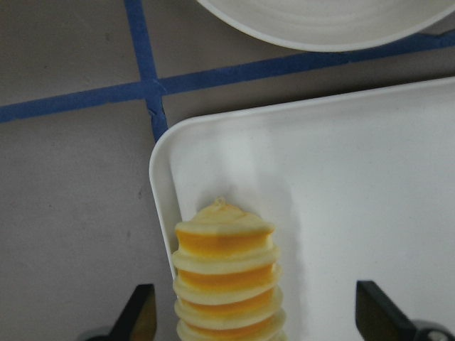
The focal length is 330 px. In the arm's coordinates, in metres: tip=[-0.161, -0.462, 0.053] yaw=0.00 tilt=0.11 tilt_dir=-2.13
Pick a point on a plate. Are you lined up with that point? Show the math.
Plate: at (310, 25)
Where the gripper would land: (253, 271)
Gap right in the image ≈ 0.032 m
Gap up in the image ≈ 0.129 m
Image right, in the arm's axes = (cos(yaw), sin(yaw)) = (cos(0.00), sin(0.00)) = (1.000, 0.000)
Image up, in the arm's axes = (-sin(yaw), cos(yaw)) = (0.000, 1.000)
Move = gap right * image right + gap up * image up = 0.032 * (1.000, 0.000) + 0.129 * (0.000, 1.000) = (0.032, 0.129) m
Target = tip + move = (-0.161, -0.462) + (0.032, 0.129) = (-0.129, -0.333) m
Distance to move = sqrt(0.032^2 + 0.129^2) = 0.133 m
Lined up (within 0.02 m)? 0.133 >= 0.02, so no
